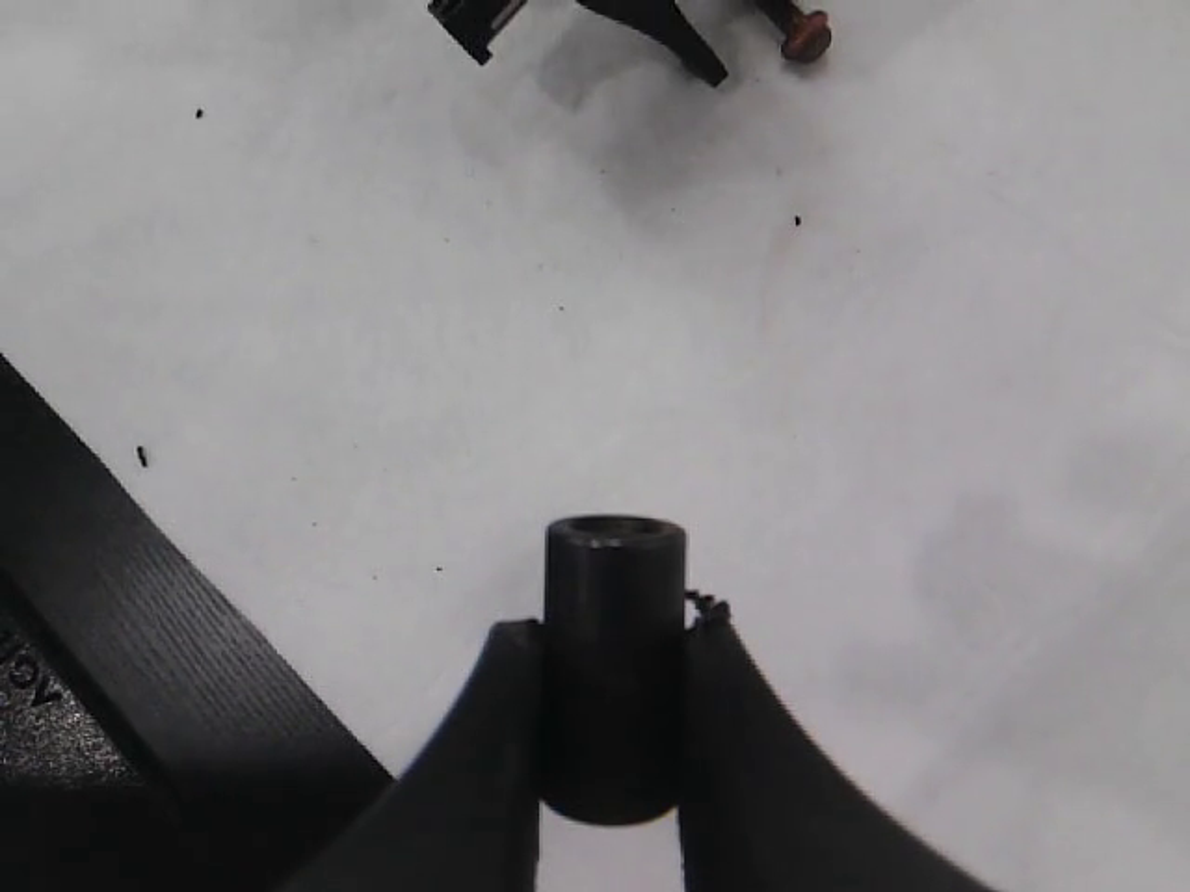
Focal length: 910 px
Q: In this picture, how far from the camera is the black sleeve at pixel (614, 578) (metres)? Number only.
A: 0.105
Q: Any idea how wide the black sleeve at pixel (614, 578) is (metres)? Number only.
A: 0.015
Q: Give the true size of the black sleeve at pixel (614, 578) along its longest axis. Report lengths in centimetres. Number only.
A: 3.5
